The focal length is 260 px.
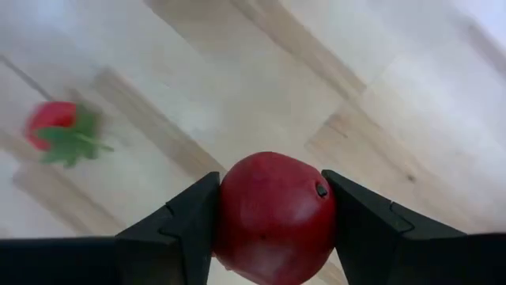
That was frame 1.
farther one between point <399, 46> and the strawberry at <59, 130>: Point <399, 46>
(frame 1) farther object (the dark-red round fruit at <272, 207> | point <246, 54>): Point <246, 54>
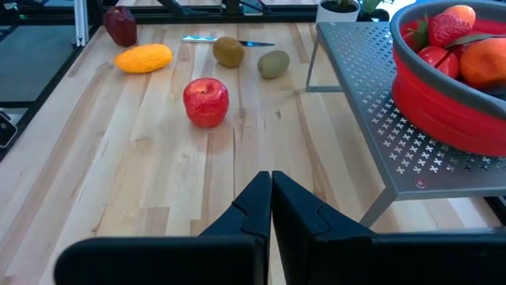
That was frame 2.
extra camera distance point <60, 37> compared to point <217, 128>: 7.9 in
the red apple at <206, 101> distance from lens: 15.7 in
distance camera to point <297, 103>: 19.5 in
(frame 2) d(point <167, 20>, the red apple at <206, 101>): 16.9 in
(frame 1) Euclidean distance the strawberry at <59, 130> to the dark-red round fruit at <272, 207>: 5.1 in
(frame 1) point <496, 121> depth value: 6.5 in
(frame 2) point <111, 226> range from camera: 13.0 in
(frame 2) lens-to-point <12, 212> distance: 13.4 in
